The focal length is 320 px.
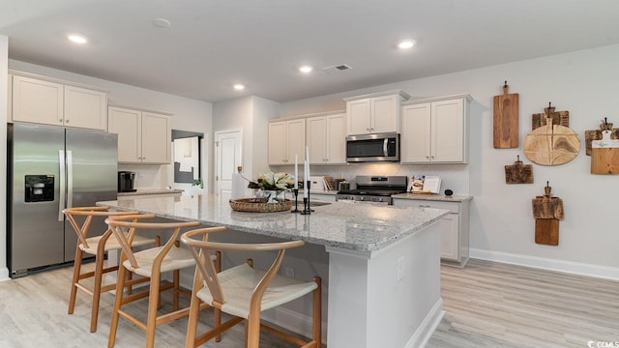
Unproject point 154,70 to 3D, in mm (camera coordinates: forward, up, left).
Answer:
(4328, 1402, 2093)

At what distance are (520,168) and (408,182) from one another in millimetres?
1396

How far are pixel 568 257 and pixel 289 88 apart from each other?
14.2 ft

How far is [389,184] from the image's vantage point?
484 cm

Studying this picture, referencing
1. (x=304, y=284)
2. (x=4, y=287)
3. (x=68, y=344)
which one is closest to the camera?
(x=304, y=284)

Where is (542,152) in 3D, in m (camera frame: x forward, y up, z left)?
(3.83, 0.26, -2.78)

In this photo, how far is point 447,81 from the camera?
4.45 meters

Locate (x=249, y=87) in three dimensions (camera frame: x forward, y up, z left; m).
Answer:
(5.19, 1.40, 0.98)

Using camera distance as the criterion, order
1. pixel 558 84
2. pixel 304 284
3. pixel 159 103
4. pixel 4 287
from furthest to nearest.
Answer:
pixel 159 103 > pixel 558 84 > pixel 4 287 > pixel 304 284

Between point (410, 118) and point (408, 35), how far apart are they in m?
1.44

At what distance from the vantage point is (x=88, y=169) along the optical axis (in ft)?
12.9

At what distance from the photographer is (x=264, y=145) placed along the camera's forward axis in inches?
235

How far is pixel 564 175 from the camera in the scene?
3.74 m

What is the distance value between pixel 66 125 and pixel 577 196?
616 centimetres

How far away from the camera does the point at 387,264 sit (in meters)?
1.67

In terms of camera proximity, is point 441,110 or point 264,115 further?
point 264,115

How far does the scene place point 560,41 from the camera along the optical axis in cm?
335

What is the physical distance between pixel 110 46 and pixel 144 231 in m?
2.07

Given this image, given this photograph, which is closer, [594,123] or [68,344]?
[68,344]

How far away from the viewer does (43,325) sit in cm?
234

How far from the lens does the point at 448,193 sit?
430 centimetres

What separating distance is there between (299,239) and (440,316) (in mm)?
1670

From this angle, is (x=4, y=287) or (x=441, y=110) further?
(x=441, y=110)
